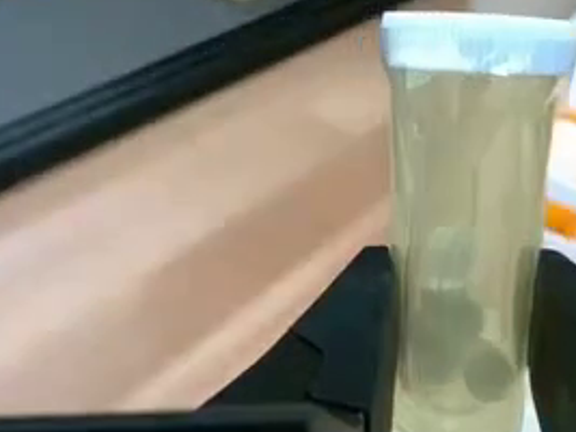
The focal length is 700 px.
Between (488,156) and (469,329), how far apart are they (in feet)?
0.084

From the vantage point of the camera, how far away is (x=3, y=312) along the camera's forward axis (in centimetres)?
32.2

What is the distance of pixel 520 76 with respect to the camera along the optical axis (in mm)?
94

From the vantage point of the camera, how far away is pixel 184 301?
0.327 metres

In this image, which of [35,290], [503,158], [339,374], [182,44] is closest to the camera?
[339,374]

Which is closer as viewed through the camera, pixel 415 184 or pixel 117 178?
pixel 415 184

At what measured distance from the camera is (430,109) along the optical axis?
3.88 inches

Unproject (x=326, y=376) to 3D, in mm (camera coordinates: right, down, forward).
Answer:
(4, 15, 69)

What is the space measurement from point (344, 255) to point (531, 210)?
0.252 metres

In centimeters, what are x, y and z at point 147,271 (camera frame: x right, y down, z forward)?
(-6.3, 2.5, 34.2)

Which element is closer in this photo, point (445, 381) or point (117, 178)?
point (445, 381)

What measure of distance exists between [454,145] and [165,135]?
13.75 inches

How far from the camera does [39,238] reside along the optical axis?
1.180 ft

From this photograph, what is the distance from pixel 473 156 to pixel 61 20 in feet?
8.379

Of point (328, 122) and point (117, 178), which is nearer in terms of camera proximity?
point (117, 178)

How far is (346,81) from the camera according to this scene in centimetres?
48.6

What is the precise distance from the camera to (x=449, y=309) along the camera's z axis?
101 mm

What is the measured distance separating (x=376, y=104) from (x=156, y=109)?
0.461ft

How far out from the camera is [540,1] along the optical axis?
1.584 ft

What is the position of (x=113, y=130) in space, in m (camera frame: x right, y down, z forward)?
(-0.099, -0.051, 0.427)

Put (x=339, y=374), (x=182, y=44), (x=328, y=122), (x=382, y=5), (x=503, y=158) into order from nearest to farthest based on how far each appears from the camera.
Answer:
(x=339, y=374) < (x=503, y=158) < (x=328, y=122) < (x=382, y=5) < (x=182, y=44)

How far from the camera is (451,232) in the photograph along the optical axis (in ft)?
0.327

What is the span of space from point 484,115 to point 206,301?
0.245m
